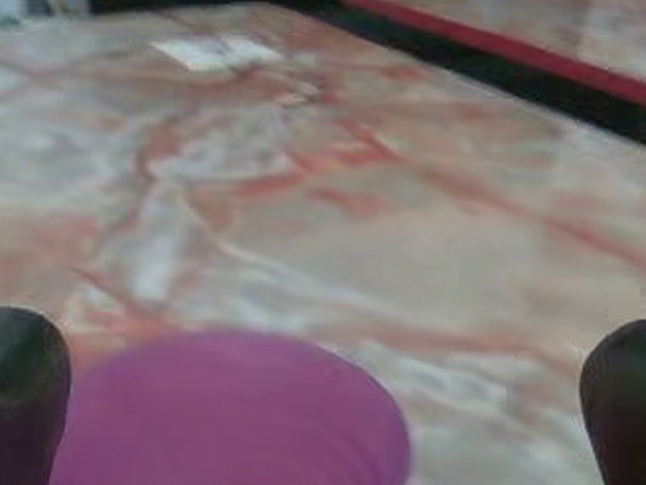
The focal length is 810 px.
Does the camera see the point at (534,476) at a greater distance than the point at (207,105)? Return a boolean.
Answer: false
